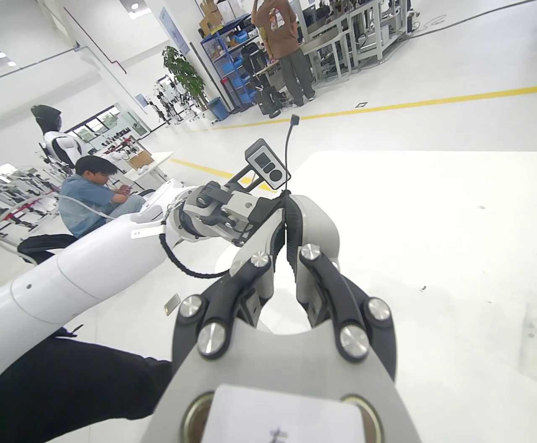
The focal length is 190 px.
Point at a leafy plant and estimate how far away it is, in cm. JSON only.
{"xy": [176, 62], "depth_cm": 448.7}
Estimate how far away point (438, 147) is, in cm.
144.2
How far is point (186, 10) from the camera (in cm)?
387.6
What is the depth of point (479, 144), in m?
1.302
